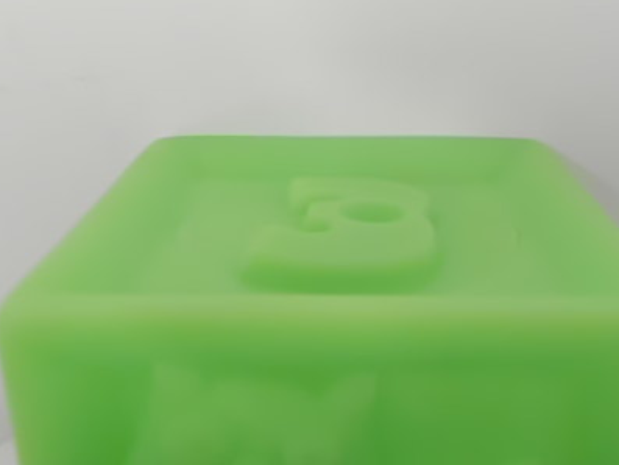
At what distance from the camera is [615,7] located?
0.102m

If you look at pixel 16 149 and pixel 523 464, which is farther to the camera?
pixel 16 149

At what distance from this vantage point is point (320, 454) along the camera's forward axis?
0.077 metres

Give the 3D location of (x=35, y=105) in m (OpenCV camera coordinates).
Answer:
(-0.038, -0.018, 0.112)

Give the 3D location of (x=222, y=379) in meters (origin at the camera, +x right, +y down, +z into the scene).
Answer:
(-0.008, 0.013, 0.074)

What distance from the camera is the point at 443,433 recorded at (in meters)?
0.076

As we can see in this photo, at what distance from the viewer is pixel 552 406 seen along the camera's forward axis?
0.246ft

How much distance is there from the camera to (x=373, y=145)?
0.108 m

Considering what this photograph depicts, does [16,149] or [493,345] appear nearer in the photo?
[493,345]

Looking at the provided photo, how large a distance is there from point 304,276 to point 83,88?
0.049 metres

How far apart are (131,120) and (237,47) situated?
18 mm

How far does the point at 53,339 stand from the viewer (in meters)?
0.073

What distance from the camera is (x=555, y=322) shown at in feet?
0.237

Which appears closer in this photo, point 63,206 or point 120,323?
point 120,323

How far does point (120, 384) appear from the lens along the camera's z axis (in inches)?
2.93

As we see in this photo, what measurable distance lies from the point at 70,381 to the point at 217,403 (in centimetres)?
1.3

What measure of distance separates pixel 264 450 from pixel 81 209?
54mm

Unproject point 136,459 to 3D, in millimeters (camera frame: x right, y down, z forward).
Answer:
(-16, 21, 78)

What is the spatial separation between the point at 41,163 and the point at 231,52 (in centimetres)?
3.2

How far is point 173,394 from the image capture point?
0.075 m
